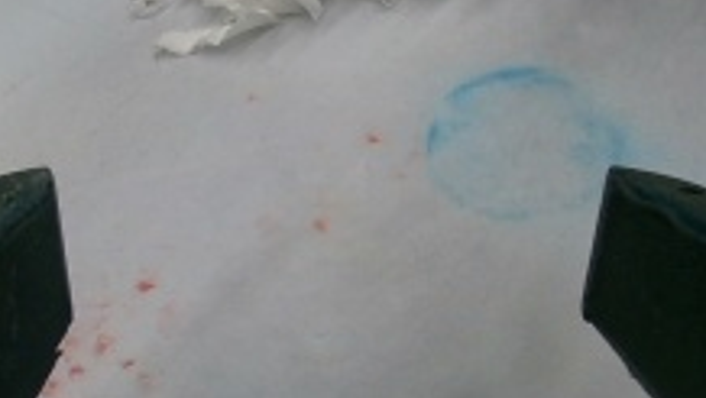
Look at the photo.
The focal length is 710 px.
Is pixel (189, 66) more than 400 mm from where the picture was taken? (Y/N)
N.
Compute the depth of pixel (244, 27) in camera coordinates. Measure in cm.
Around 22.4 cm.
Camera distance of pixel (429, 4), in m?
Around 0.217 m.
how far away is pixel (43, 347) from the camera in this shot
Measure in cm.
Around 9.4 cm.
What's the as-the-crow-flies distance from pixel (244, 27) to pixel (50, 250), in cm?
Around 14.1 cm.
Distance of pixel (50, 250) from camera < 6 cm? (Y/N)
N.
